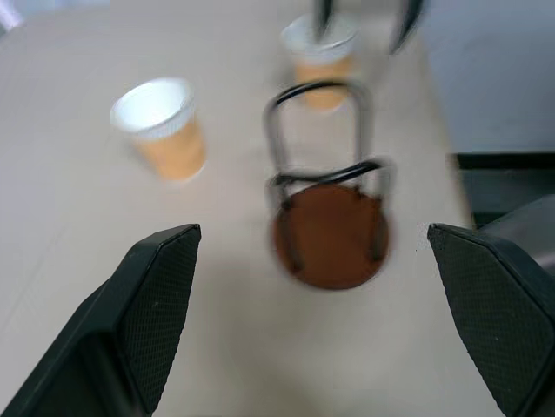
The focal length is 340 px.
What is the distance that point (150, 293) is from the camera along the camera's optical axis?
69 millimetres

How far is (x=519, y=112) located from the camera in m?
0.863

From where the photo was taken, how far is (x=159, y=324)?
0.072 meters

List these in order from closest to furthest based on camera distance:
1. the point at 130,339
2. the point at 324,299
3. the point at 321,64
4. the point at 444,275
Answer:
the point at 130,339 < the point at 444,275 < the point at 324,299 < the point at 321,64

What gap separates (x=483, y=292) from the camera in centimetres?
7.7

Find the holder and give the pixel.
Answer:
(330,235)

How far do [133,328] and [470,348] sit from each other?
7.7cm

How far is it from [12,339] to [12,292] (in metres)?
0.049

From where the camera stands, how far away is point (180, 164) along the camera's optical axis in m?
0.346

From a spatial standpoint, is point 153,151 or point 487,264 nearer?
point 487,264

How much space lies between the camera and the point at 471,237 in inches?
3.27

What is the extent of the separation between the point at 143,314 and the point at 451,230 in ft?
0.259

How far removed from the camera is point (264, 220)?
31.4cm

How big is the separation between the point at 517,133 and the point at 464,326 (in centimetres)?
103.3

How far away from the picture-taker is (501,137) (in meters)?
0.919

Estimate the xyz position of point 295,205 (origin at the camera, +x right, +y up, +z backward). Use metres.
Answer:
(0.016, 0.002, -0.310)

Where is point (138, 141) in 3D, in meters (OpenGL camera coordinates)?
(-0.127, 0.061, -0.312)

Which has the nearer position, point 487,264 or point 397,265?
point 487,264
